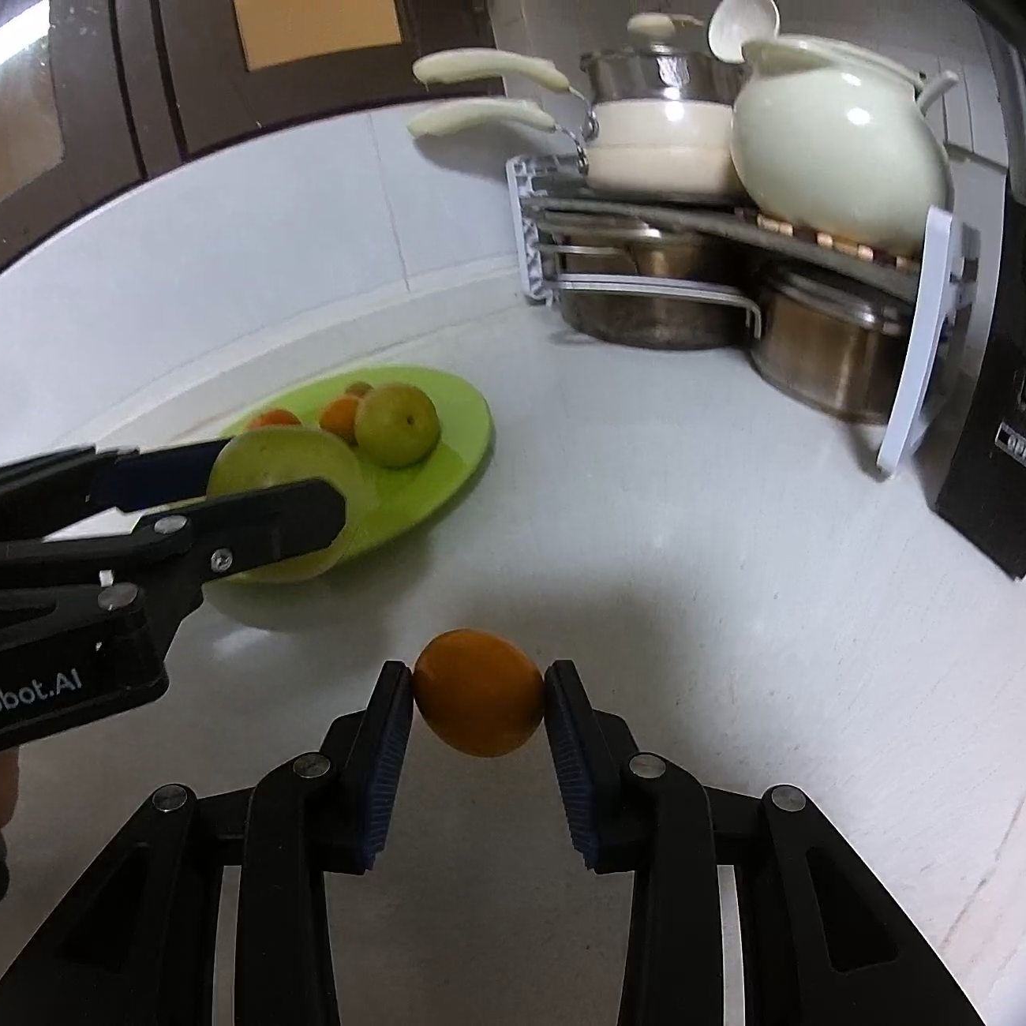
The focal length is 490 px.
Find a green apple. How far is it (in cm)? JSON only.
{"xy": [398, 421], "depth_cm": 25.4}
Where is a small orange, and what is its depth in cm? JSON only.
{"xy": [477, 689], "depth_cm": 10.9}
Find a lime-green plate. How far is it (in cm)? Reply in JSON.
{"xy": [411, 493], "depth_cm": 25.1}
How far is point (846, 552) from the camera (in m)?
0.191
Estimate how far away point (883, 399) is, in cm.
24.3
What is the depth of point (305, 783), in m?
0.072
